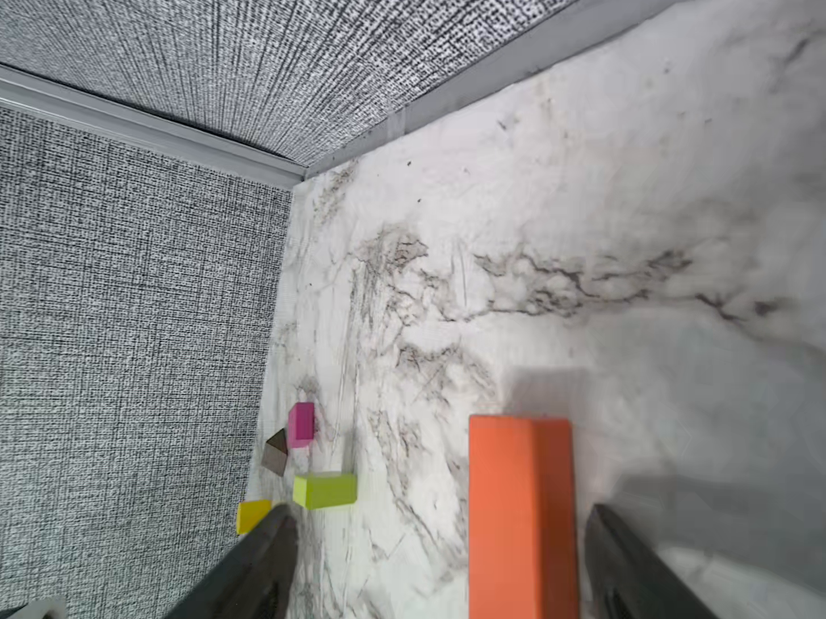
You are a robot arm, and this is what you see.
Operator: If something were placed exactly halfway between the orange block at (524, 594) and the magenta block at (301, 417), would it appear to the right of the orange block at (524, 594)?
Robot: no
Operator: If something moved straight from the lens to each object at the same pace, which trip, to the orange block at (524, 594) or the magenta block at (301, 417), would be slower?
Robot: the magenta block
